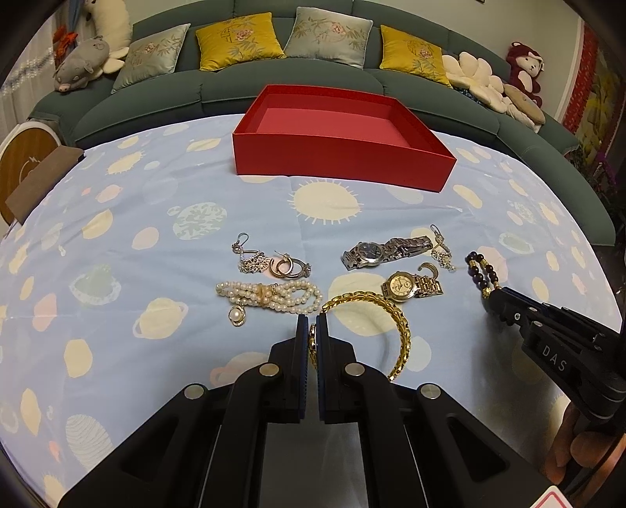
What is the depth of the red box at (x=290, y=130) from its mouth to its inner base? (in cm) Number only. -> 4.7
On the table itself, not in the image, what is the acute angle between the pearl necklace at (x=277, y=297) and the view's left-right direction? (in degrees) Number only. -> 0
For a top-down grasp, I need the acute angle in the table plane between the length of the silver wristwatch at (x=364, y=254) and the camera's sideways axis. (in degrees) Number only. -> 11
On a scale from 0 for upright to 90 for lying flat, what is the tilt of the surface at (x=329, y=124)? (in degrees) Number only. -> 89
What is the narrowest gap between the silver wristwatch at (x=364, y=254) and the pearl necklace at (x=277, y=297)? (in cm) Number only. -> 2.8
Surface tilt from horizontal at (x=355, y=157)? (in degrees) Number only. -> 89
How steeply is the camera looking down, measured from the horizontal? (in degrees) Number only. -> 52
